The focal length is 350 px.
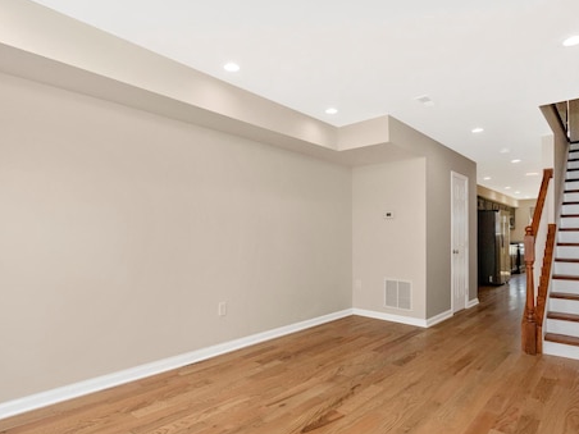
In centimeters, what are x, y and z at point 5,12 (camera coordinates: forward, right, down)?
(207, -162, -116)

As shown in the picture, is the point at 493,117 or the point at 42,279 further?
the point at 493,117

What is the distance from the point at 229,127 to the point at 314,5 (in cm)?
155

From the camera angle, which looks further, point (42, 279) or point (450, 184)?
point (450, 184)

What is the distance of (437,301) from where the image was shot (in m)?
4.88

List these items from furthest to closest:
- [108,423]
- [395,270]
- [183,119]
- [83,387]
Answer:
[395,270], [183,119], [83,387], [108,423]

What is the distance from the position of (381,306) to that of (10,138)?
4511 millimetres

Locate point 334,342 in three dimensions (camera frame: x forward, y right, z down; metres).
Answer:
(3.88, 0.51, 1.41)

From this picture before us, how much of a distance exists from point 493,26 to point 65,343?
12.0 feet

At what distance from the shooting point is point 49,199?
252 centimetres

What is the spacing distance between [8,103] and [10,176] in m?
0.49

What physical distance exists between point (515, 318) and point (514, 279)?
15.7 ft

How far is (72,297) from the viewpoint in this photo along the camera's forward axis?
8.46 feet

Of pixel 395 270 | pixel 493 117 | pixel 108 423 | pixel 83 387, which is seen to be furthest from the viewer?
pixel 395 270

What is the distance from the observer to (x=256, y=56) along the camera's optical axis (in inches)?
109

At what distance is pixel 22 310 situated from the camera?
2348mm

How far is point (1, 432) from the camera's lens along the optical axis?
2056 mm

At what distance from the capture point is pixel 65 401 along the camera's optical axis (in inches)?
96.5

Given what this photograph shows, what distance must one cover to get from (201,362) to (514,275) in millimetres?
9768

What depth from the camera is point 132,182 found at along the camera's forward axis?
296 centimetres

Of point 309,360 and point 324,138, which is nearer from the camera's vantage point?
point 309,360

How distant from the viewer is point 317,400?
2519 mm

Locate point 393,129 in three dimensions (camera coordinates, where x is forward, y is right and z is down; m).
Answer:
(4.08, 1.16, -0.96)
